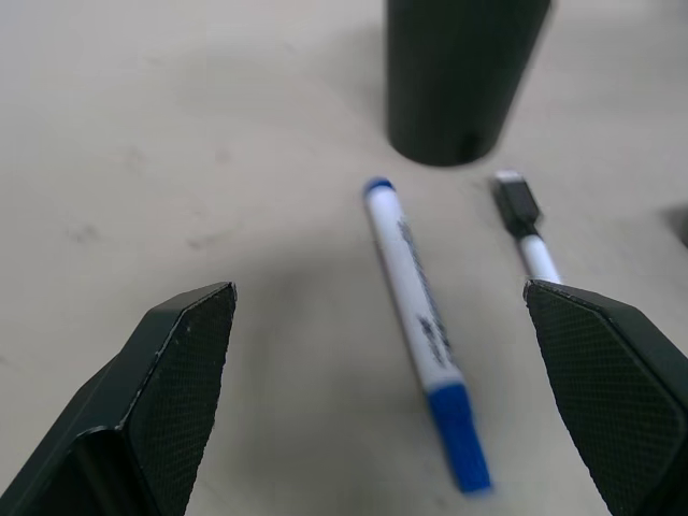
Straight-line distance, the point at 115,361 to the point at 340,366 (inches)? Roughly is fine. Approximately 4 inches.
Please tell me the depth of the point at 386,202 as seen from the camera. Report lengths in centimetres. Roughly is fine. Approximately 17 centimetres.
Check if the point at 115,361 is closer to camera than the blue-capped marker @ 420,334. Yes.
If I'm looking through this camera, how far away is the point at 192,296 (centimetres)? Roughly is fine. Approximately 9 centimetres.
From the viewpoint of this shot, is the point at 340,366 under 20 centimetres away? Yes.
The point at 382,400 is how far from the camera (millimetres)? Approximately 144 millimetres.
